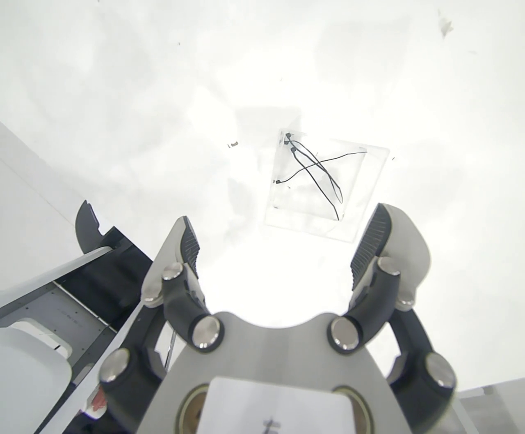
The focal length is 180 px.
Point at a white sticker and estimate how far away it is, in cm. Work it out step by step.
Position in the image: (236, 406)
Edges: (204, 405), (351, 405)
Apparent span = 351 - 204 = 147 px
Real span ≈ 3.5 cm
Distance = focal length · real span / apparent span = 180 · 3.5 / 147 = 4.3 cm
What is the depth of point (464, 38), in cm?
15.1
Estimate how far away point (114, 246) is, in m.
0.646
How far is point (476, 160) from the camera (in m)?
0.182
